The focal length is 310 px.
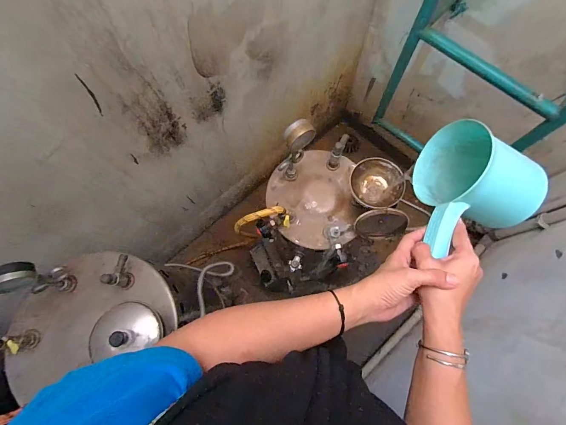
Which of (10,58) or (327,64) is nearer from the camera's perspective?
(10,58)

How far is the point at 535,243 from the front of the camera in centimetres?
94.7

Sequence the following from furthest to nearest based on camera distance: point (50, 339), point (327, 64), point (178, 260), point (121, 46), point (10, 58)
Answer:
point (178, 260) > point (327, 64) > point (50, 339) > point (121, 46) > point (10, 58)

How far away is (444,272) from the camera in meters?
0.351

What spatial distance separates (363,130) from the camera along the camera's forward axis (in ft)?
4.963

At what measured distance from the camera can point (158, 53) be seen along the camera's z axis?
1.902 ft

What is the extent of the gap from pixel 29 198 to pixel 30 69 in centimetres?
27.2

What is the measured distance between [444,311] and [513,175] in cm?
27.2

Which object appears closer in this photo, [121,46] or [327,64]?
[121,46]

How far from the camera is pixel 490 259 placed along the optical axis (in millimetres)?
1093

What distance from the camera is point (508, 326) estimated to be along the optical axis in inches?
27.35

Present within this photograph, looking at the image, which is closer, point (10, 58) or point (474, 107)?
point (10, 58)

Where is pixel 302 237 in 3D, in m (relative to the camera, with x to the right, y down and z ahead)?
(0.045, 0.058, 0.714)

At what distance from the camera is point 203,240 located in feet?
4.551

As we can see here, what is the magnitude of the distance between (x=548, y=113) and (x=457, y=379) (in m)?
0.638

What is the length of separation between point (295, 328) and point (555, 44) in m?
0.899

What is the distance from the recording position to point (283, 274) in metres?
1.175

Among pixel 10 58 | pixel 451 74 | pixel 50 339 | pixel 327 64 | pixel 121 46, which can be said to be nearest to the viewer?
pixel 10 58

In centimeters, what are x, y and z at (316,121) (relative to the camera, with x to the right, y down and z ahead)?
(14.7, -40.0, 135.5)

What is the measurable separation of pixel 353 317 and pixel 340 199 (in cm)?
41.5

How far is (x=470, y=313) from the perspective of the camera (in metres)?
0.887

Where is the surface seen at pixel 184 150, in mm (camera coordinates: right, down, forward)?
(-277, -176, 868)

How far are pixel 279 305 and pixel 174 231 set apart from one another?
89.4 cm
